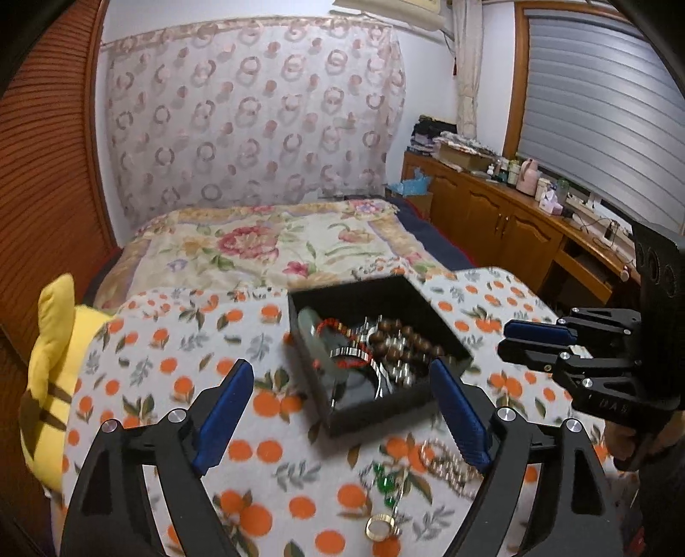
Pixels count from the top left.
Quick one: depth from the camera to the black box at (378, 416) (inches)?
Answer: about 7.6 in
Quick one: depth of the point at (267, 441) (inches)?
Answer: about 7.2 in
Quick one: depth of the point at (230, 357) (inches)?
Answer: about 9.6 in
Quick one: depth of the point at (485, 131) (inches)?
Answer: about 62.0 in
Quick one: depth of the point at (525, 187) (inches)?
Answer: about 50.5 in
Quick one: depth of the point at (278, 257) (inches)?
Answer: about 36.3 in
